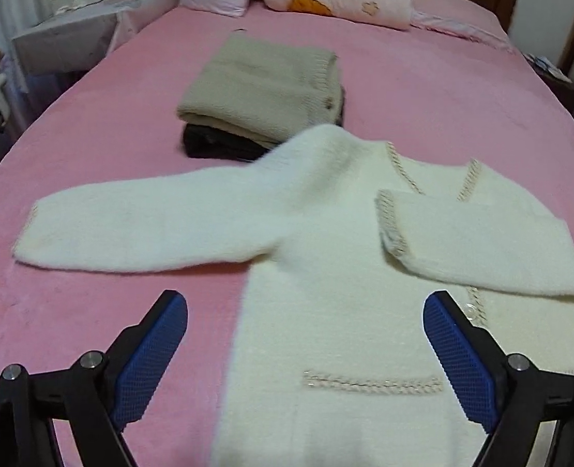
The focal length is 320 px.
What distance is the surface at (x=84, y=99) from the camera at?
~25.6 inches
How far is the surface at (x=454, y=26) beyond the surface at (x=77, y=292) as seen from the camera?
~30.7 inches
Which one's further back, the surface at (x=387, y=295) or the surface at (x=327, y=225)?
the surface at (x=327, y=225)
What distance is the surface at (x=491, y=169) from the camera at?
~20.4 inches
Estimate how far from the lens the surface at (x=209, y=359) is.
~12.4 inches
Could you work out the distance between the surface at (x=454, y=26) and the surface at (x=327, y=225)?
~55.4 inches
